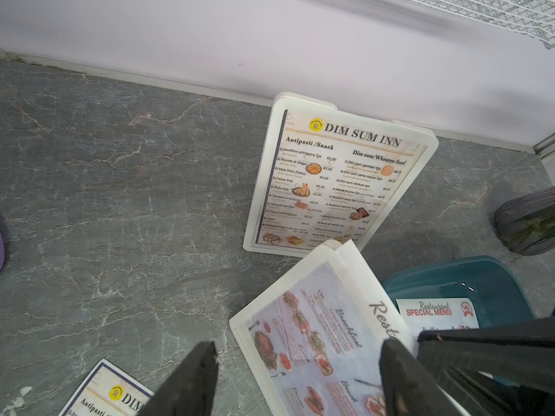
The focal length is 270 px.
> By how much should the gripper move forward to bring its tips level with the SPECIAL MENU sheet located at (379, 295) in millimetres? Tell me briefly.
Around 59 millimeters to go.
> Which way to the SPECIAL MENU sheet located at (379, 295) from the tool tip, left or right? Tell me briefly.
My answer: right.
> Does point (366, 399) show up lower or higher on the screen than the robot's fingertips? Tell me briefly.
In the photo, point (366, 399) appears lower than the robot's fingertips.
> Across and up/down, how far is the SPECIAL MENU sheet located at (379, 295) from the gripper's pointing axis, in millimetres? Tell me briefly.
Go 51 millimeters right and 31 millimeters down.
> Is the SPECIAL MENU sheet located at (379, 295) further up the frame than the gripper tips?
Yes.
